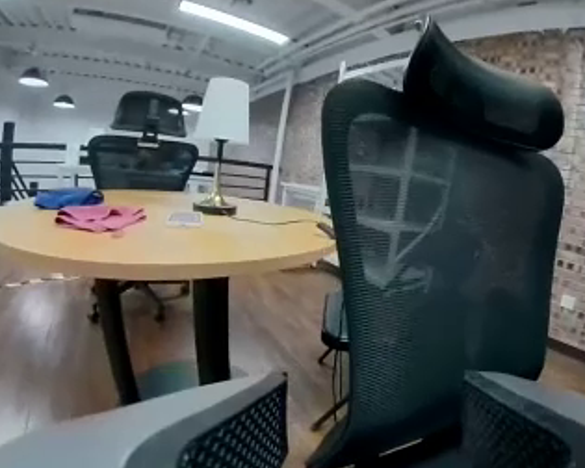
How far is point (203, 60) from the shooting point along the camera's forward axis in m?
4.605

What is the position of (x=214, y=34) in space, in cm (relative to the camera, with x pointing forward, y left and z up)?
(345.8, 118.9, 267.9)

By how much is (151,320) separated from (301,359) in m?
0.867

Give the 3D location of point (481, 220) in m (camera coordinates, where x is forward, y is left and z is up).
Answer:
(0.349, -0.277, 0.023)

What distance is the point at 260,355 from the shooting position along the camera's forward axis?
132.6 cm

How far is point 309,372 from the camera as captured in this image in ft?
3.990

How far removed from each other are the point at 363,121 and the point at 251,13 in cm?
405.4

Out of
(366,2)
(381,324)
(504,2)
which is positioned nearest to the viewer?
(381,324)

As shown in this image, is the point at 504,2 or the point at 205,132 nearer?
the point at 205,132

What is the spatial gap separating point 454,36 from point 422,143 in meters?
2.619

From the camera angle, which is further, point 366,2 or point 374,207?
point 366,2

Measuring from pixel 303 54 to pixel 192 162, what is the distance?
3.117m

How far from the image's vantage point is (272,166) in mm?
4614

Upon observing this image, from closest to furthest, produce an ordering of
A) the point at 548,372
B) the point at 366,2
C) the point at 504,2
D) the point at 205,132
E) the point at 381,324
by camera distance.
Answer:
the point at 381,324
the point at 205,132
the point at 548,372
the point at 504,2
the point at 366,2

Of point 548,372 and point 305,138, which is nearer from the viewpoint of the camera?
point 548,372

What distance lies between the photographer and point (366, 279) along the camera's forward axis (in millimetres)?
328

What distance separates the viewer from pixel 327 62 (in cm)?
360.5

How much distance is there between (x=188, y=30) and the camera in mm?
3588

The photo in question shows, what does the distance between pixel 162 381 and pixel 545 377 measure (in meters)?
1.913

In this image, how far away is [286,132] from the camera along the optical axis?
14.923 ft

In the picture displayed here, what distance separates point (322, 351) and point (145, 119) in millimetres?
1364

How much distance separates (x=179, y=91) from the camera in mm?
5041

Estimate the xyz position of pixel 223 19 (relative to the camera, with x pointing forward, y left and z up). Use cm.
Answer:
(254.5, 81.4, 216.5)
